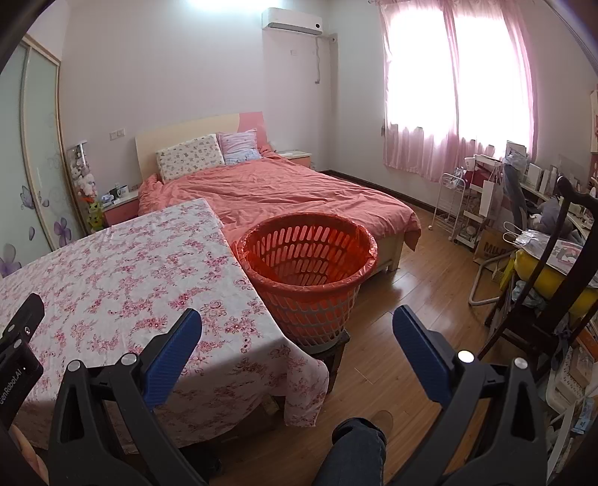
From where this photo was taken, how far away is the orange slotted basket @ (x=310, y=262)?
Looks like 0.63 m.
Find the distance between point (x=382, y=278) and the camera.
Depth: 1.42 m.
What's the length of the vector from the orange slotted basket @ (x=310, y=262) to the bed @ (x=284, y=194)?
~0.91 m
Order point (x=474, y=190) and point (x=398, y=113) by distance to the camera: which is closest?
It looks like point (x=474, y=190) is nearer.
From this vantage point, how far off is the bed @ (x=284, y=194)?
Roughly 1.46 m from the viewpoint.
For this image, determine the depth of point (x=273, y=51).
Somewhere near 2.15 m.
